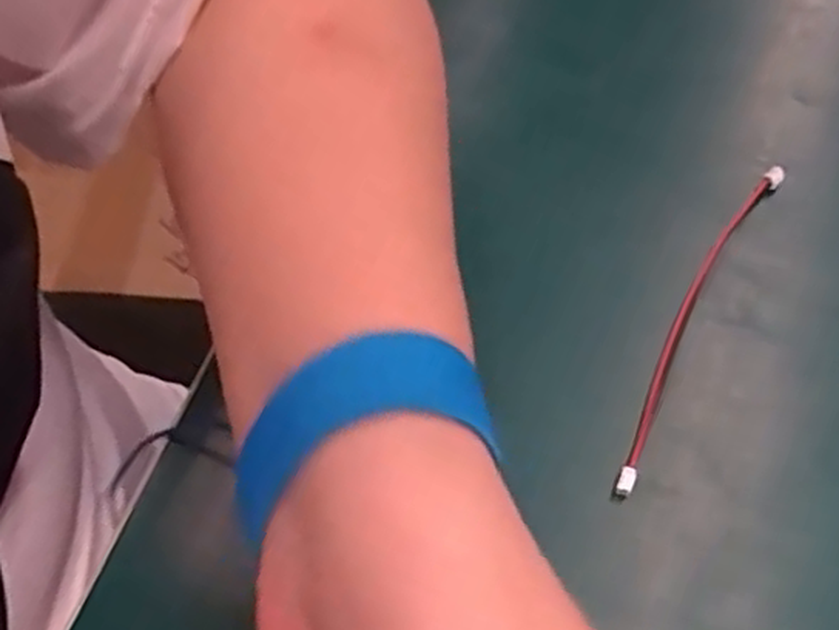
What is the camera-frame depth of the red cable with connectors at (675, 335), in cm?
28.3
